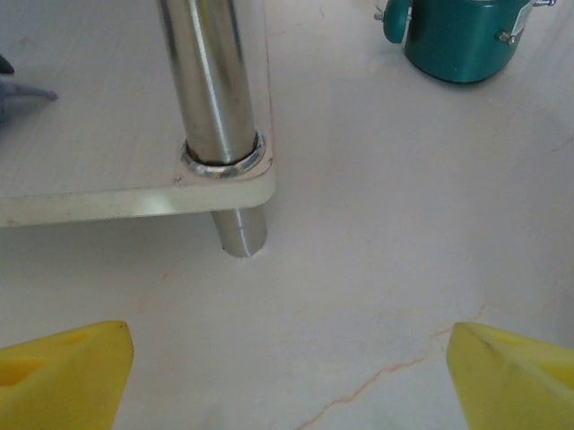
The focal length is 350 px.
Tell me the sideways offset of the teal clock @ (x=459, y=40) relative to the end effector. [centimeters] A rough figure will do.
Estimate: 11 cm to the right.
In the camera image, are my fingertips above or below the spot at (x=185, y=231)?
The fingertips appear below the spot at (x=185, y=231) in the camera image.
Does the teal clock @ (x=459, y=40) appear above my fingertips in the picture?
Yes.
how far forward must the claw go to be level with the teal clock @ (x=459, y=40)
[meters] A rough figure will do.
Looks like 0.19 m.
